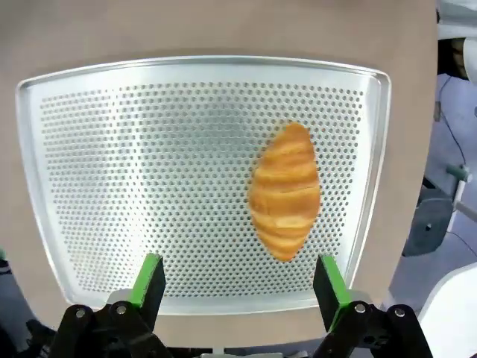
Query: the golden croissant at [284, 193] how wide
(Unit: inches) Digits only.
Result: 2.7
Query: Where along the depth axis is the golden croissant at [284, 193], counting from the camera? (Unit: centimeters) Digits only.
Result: 23.8
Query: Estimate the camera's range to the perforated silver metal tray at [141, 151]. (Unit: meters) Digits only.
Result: 0.262
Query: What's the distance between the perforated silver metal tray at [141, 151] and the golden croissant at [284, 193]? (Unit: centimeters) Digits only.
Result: 14.7
